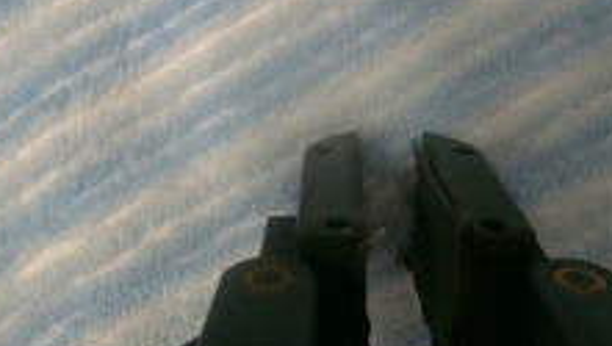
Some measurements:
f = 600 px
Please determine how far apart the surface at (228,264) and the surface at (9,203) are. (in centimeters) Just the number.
4.3

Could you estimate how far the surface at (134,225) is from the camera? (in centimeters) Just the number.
11.6

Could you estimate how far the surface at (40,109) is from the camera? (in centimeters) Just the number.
11.5

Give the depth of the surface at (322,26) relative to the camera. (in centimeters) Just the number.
11.1

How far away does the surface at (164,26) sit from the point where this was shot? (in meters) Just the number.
0.112

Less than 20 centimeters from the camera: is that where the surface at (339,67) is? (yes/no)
yes

